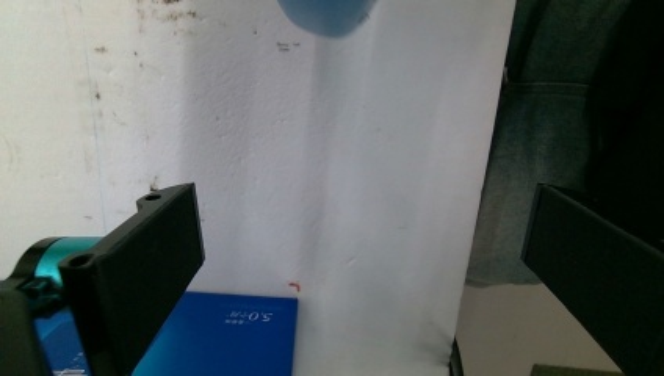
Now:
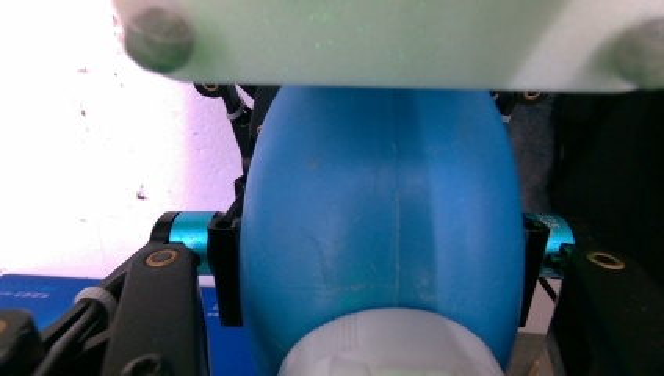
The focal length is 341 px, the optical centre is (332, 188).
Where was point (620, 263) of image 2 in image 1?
on the gripper
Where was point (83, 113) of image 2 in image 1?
[98, 96]
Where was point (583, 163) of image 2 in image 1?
[626, 153]
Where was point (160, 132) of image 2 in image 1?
[179, 116]
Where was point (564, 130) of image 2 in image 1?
[601, 121]
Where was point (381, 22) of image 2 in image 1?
out of view
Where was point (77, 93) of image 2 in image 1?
[93, 74]
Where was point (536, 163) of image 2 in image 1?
[571, 159]
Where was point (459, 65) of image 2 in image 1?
out of view
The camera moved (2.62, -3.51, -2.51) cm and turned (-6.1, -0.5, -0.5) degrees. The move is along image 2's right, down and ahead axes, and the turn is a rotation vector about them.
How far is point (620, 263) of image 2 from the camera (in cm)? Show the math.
In image 1: it moves with the camera, so can't triangulate
Depth ~ 7.2 cm
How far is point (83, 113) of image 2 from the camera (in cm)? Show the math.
In image 1: (98, 96)
Lens distortion: small
With the camera's turn undone = (98, 96) rotated by (6.1, 0.5, 0.5) degrees = (95, 54)
Shift in y = 54 - 113 = -59 px
Pixels from centre = 54 - 188 = -134 px
Depth = (focal length * move down - pixels from centre * move ahead) / shift = (341 * (-3.51) - (-134) * (-2.51)) / (-59) = (-1196.91 - 336.34) / (-59) = -1533.25 / (-59) = 26.0 cm
